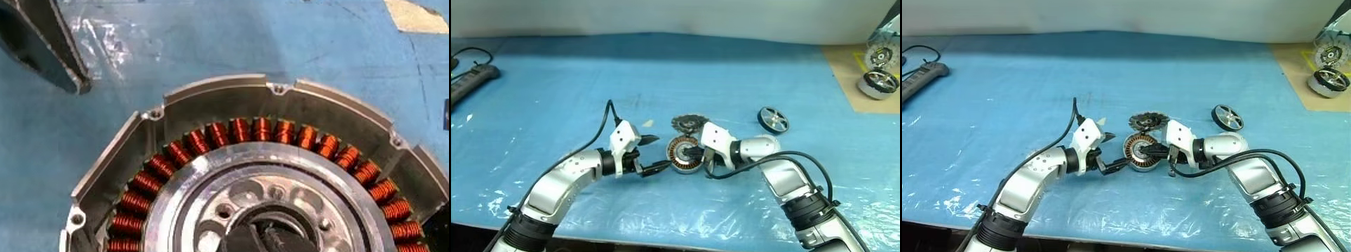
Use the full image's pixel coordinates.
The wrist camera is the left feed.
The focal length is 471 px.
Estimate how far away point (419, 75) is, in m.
0.169
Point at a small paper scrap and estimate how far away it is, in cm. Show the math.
Location: (411, 13)
Opposite edges: (387, 8), (448, 34)
Span in pixels = sqrt((448 - 387)^2 + (34 - 8)^2) = 66 px
Real span: about 2.6 cm
Distance from the camera = focal length * real span / span in pixels = 471 * 2.6 / 66 = 18.6 cm
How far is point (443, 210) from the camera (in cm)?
11.5
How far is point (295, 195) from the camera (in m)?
0.112
